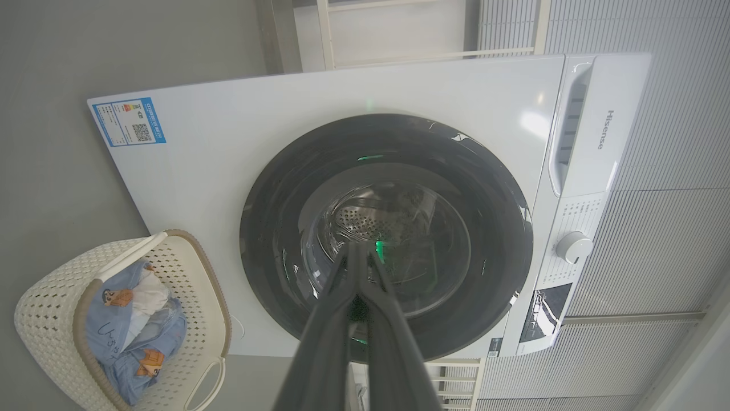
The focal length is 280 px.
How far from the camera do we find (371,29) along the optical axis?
118.4 centimetres

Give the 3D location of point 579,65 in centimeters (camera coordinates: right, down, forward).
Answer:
(28.9, -21.0, 36.5)

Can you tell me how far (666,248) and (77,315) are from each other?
7.570 feet

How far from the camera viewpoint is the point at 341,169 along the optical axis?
0.410 metres

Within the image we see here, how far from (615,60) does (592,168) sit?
155mm

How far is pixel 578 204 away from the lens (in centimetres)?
46.0

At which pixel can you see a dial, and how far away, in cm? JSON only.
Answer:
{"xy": [573, 247], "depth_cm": 47.8}

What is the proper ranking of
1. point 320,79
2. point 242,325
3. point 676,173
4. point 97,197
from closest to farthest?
point 320,79 → point 97,197 → point 242,325 → point 676,173

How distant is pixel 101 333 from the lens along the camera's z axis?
37.8 centimetres

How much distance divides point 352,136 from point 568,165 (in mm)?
337

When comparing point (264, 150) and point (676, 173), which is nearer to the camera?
point (264, 150)

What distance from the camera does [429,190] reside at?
0.442 meters

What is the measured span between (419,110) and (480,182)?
0.134 meters

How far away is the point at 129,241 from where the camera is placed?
1.369 feet

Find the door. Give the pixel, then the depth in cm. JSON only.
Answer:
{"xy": [268, 240], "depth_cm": 45.4}

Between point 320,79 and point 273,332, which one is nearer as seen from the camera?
point 320,79

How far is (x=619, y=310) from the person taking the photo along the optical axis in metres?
1.681

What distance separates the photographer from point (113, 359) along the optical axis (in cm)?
38.0

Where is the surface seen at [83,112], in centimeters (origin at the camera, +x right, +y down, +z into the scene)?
(-45.8, -17.9, 43.6)
